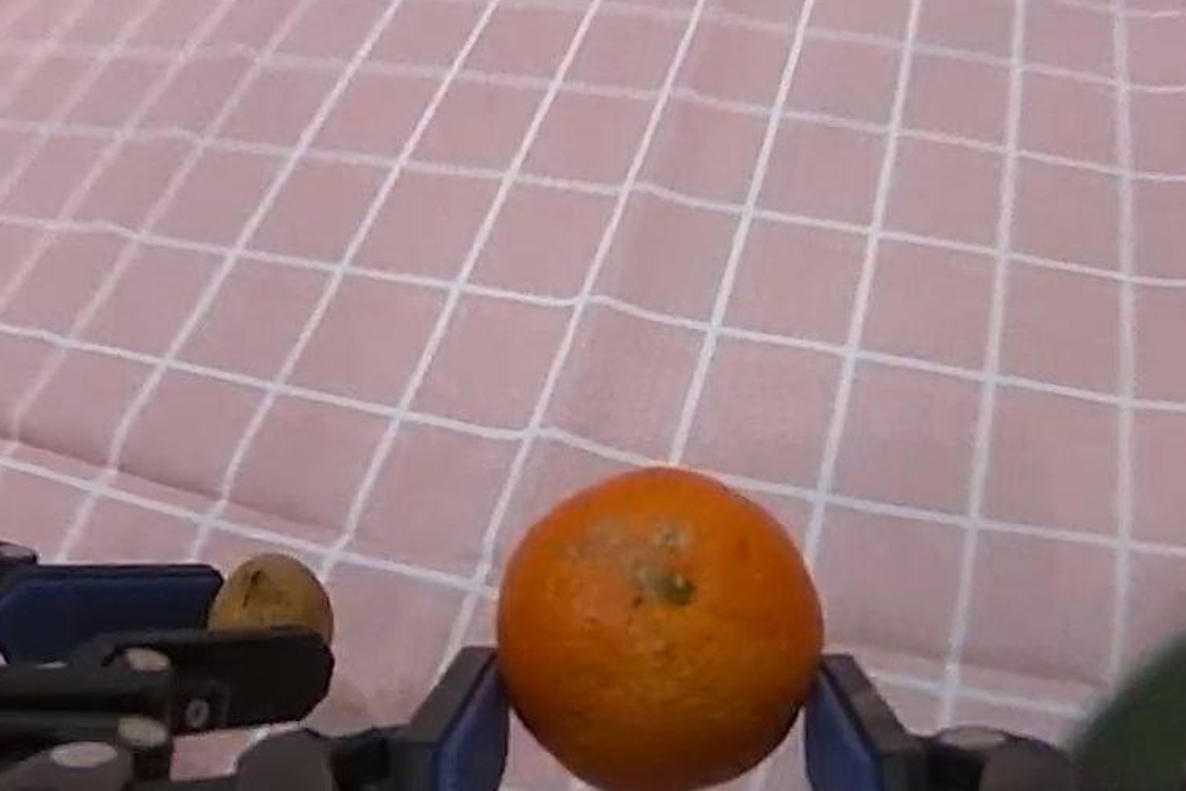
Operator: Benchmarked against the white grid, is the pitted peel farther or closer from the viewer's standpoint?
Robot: closer
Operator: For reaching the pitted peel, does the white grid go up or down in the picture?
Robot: down
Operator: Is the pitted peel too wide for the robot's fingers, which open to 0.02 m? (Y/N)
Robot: Y.
